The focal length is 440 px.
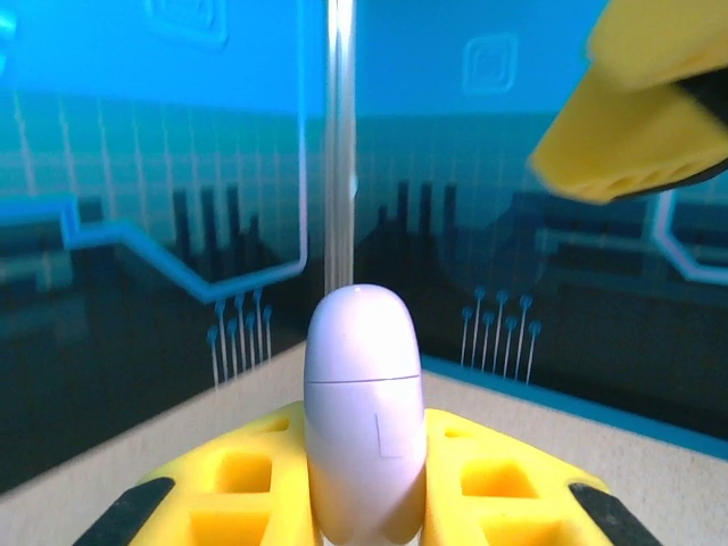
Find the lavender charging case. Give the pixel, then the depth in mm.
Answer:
[364,422], 65 mm

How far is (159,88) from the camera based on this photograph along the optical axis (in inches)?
20.65

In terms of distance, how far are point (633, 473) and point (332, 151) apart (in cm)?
63.6

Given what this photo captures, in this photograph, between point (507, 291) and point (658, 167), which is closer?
point (658, 167)

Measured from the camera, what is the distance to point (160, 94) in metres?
0.53

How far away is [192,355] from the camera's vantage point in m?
0.62

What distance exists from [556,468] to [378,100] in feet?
2.46

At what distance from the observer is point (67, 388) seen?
48.5 centimetres

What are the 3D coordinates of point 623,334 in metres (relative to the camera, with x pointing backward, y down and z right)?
(-0.609, 0.087, 0.360)

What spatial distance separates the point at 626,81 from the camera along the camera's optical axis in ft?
0.30

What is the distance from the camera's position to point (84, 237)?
479 millimetres

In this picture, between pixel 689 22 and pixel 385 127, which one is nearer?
pixel 689 22

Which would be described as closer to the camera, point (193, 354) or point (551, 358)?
point (193, 354)

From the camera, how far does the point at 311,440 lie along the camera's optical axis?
0.07 metres

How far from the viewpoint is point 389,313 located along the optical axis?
7.5 cm

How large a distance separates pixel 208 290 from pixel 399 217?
1.108ft

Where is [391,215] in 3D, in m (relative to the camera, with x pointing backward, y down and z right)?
(-0.776, -0.099, 0.049)

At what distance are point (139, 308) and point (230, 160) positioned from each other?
236mm
